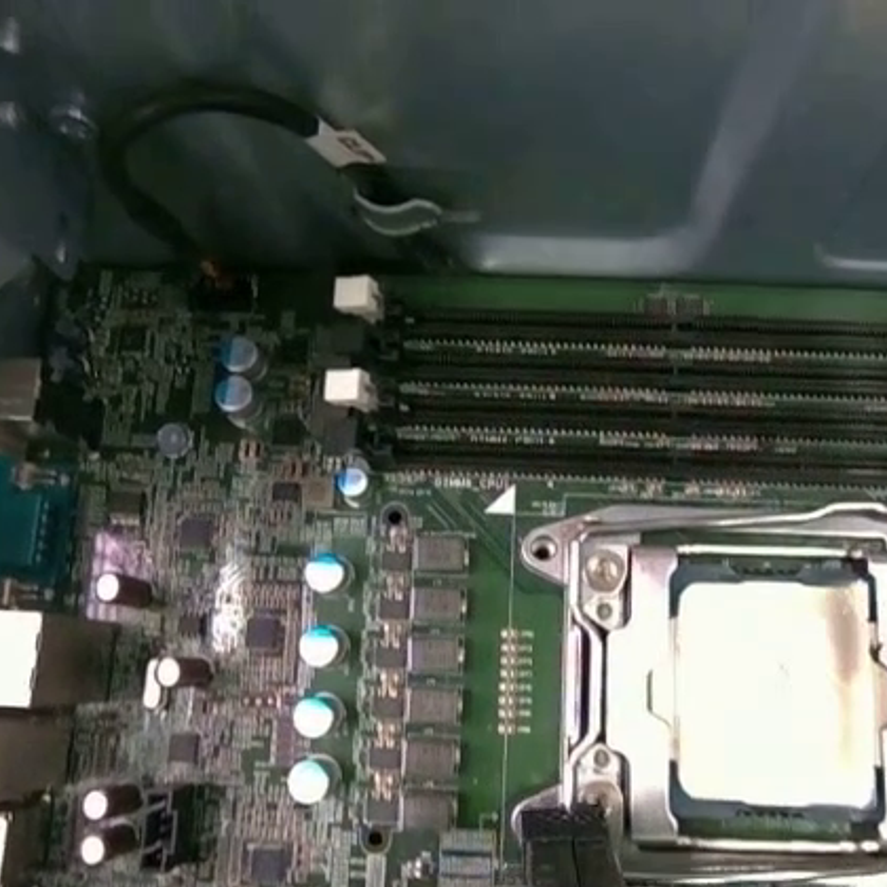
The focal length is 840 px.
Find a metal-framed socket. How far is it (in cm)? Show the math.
Pixel: (588, 632)
Edges: (770, 513), (777, 883)
Size in pixels = sqrt((777 - 770)^2 + (883 - 513)^2) = 370 px
Actual size: about 7.4 cm
Distance = focal length * actual size / size in pixels = 840 * 7.4 / 370 = 16.8 cm
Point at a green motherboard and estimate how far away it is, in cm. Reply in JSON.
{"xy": [205, 632], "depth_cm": 17.6}
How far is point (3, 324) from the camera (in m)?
0.172
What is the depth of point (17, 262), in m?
0.140
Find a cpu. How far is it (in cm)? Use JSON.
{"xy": [776, 681], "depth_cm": 16.6}
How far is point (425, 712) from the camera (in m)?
0.167
